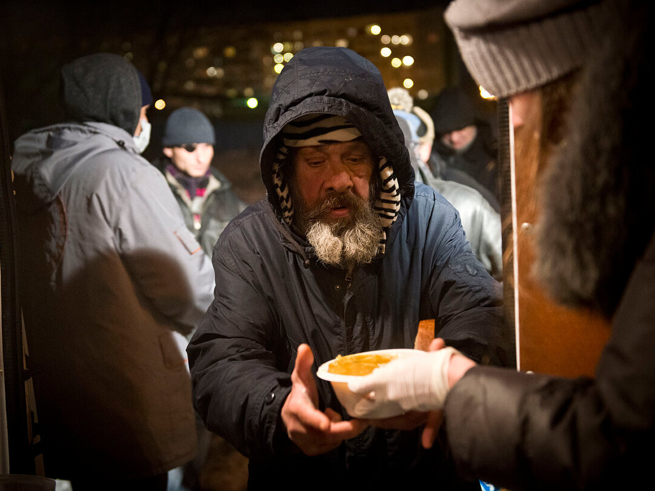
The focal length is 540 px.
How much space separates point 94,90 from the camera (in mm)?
2476

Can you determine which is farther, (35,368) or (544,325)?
(35,368)

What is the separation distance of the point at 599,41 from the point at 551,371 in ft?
2.84

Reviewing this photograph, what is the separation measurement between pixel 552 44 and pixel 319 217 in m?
0.98

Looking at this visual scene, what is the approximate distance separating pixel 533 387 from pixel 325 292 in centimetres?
88

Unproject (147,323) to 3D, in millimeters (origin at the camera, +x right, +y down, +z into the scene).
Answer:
(-839, 365, 2486)

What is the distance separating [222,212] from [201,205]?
0.80ft

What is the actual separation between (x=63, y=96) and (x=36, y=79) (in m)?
0.22

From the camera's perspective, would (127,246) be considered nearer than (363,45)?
Yes

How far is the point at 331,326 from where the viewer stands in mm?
1875

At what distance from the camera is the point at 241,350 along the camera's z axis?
70.8 inches

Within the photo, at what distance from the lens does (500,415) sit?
1141 mm

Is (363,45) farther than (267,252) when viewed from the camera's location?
Yes

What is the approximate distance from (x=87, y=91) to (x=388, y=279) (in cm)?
166

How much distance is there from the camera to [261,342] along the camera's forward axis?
1.88 metres

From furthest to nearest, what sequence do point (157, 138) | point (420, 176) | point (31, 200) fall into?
point (157, 138), point (420, 176), point (31, 200)

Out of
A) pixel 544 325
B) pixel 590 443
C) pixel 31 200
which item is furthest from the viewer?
pixel 31 200

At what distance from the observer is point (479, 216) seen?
2.66m

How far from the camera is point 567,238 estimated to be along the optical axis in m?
1.21

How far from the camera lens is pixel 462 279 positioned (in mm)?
1900

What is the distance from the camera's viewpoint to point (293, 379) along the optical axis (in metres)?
1.55

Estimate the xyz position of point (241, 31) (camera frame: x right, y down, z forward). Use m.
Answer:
(-0.79, -1.95, 4.89)

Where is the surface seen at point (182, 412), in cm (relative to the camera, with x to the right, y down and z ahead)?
(-70, 80, 258)
